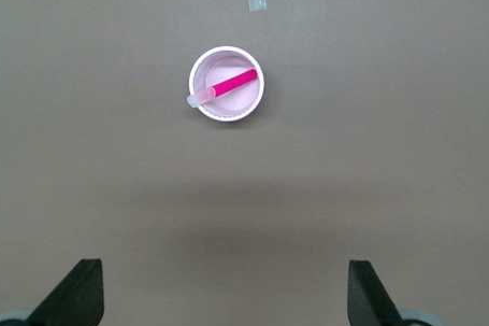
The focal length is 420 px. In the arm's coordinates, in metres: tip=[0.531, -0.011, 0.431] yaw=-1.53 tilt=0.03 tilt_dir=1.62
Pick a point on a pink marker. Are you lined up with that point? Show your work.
Pink marker: pixel (197, 96)
Going straight down, the gripper lands at: (256, 128)
Gap right in the picture ≈ -0.067 m
Gap up in the picture ≈ 0.054 m
Picture right, in the arm's axes = (cos(yaw), sin(yaw)) = (cos(-1.53), sin(-1.53)) = (0.041, -0.999)
Picture up, in the arm's axes = (-sin(yaw), cos(yaw)) = (0.999, 0.041)
Move = gap right × picture right + gap up × picture up = -0.067 × (0.041, -0.999) + 0.054 × (0.999, 0.041) = (0.051, 0.069) m
Target = tip + move = (0.531, -0.011) + (0.051, 0.069) = (0.582, 0.058) m
Distance to move = √(0.051² + 0.069²) = 0.086 m
Lined up (within 0.02 m)? 0.086 ≥ 0.02, so no
